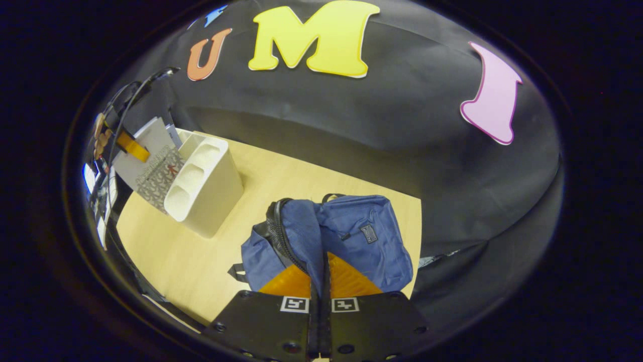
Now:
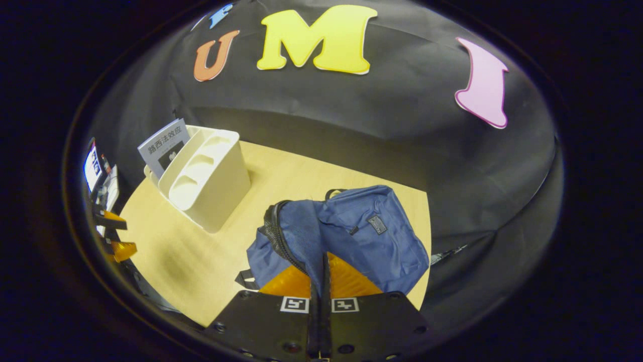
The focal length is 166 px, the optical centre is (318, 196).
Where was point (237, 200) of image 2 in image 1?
[230, 206]
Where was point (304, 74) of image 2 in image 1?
[297, 75]
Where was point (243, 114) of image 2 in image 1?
[235, 116]
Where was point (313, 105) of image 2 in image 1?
[306, 109]
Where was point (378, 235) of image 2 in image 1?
[367, 244]
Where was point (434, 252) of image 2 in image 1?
[425, 256]
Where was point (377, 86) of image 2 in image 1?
[375, 92]
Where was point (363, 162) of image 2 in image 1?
[357, 168]
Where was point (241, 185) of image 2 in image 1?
[234, 193]
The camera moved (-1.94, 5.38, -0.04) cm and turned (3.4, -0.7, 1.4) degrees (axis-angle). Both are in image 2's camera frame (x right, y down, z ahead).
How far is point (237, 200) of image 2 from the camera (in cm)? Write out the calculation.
Same point in image 1: (230, 206)
Lens distortion: too large to triangulate
Depth by eye ~ 44.4 cm
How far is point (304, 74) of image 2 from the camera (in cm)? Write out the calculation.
Same point in image 1: (297, 75)
Lens distortion: too large to triangulate
Depth by eye ~ 33.9 cm
